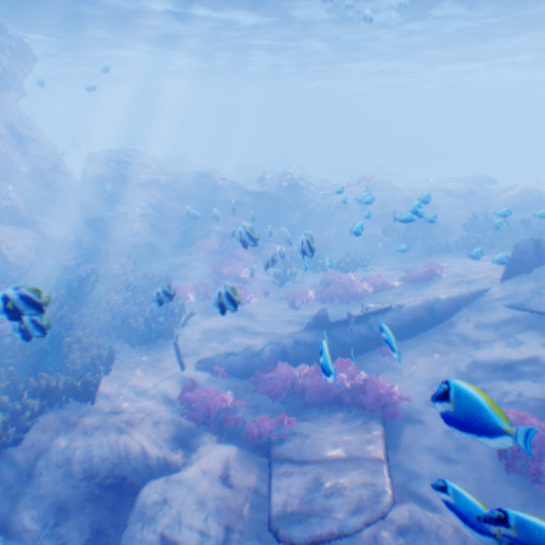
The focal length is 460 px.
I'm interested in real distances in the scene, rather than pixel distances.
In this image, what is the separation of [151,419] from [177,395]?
4.24ft

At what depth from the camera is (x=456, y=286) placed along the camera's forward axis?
13969 mm

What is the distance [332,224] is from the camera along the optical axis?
2446cm

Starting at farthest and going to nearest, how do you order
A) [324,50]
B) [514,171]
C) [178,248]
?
[514,171] > [324,50] > [178,248]

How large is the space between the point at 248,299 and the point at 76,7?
1728cm

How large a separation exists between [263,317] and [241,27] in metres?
19.7

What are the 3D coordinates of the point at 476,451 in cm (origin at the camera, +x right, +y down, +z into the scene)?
(381, 322, 875)

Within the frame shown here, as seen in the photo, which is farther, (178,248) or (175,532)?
(178,248)

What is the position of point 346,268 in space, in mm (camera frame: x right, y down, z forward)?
(3194, -266, 19419)

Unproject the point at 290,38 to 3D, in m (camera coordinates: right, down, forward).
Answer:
(1.27, -16.33, 29.79)

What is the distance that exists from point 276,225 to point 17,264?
1164 cm

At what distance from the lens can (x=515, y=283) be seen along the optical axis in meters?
12.4

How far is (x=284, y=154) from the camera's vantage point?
47.8 meters

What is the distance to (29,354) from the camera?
12.2 meters

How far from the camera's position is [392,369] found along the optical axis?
449 inches

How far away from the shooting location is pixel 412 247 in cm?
2205

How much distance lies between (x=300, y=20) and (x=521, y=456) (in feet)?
82.1

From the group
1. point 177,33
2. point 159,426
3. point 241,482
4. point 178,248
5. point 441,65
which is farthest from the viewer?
point 441,65

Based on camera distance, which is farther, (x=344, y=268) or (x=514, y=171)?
(x=514, y=171)

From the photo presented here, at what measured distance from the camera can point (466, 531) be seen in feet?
25.6

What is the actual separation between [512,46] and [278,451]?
39.3 m

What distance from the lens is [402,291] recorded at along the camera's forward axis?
15.6 metres

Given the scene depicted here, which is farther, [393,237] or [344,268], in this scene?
[393,237]
